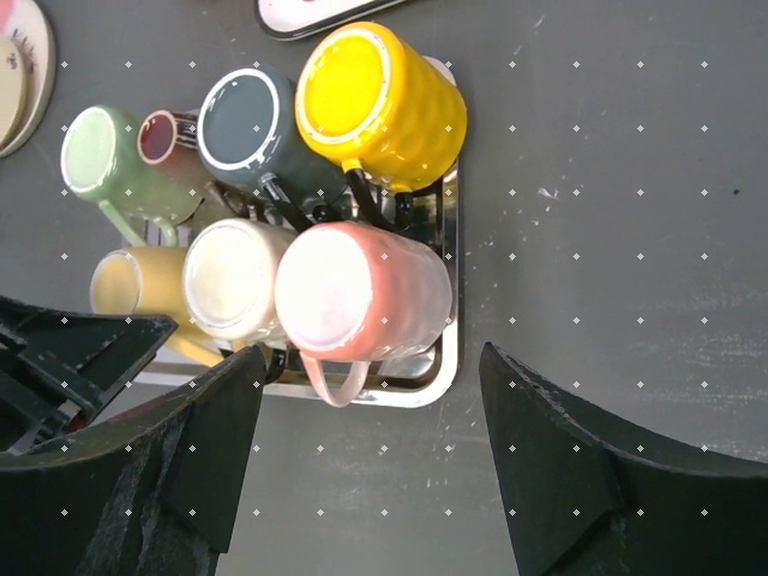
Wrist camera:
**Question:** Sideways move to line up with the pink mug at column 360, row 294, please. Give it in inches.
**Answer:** 0.3 inches left

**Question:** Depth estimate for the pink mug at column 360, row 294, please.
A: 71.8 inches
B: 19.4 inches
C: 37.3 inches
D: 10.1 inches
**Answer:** D

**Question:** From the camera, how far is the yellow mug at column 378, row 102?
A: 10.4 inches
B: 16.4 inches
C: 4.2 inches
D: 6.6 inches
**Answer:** A

